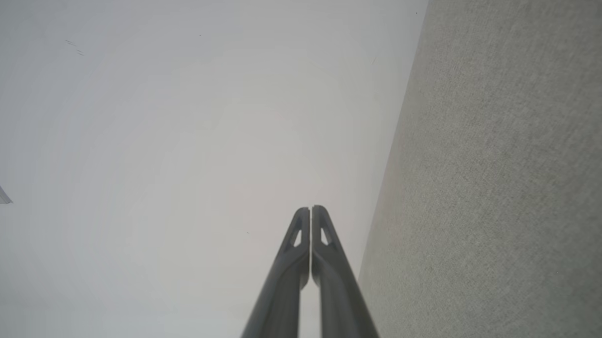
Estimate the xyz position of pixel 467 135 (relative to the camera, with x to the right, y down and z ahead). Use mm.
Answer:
(140, -28, 203)

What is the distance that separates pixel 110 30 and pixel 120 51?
0.04 meters

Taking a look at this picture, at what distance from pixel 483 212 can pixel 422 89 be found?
0.596 ft

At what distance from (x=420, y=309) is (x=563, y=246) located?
0.19 m

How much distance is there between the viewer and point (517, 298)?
14.9 centimetres

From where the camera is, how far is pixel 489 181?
0.18 meters

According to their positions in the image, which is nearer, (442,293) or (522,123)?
(522,123)

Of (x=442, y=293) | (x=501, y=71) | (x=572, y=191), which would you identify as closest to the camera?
(x=572, y=191)

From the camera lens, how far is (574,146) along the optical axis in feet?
0.39

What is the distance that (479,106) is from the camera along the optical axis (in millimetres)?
190

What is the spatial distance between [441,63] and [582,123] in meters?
0.17

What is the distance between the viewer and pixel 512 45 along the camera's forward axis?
15.9cm

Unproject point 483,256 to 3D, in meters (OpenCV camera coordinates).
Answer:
(0.136, 0.066, 0.179)

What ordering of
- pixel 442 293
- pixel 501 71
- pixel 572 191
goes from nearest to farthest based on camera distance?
pixel 572 191 → pixel 501 71 → pixel 442 293

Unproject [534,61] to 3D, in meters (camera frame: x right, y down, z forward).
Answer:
(0.141, -0.065, 0.142)

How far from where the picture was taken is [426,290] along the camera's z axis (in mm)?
259

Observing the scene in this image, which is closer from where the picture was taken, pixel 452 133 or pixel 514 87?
pixel 514 87

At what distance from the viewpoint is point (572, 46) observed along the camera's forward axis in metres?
0.12

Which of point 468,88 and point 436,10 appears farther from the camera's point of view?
point 436,10

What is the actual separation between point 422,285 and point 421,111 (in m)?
0.20

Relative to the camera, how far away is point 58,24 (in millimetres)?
419

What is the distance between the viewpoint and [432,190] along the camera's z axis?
258mm

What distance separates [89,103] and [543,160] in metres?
0.65
